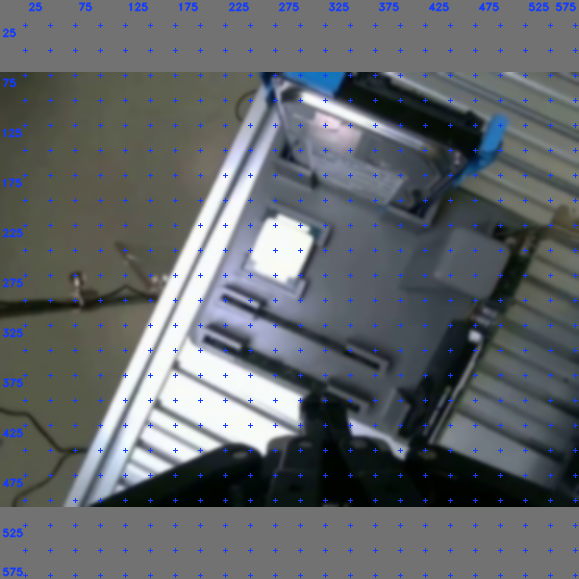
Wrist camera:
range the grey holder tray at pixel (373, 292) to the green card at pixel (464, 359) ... 9.6 centimetres
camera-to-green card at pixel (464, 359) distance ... 25.0 centimetres
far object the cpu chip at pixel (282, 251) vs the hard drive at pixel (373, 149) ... The cpu chip
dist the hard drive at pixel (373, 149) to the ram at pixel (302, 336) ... 15.9 centimetres
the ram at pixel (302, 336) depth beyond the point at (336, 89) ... 13.7 centimetres
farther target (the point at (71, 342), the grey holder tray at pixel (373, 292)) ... The point at (71, 342)
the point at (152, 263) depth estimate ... 119.7 centimetres
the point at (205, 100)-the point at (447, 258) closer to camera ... The point at (447, 258)
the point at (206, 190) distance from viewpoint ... 118.6 centimetres
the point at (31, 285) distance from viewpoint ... 123.9 centimetres
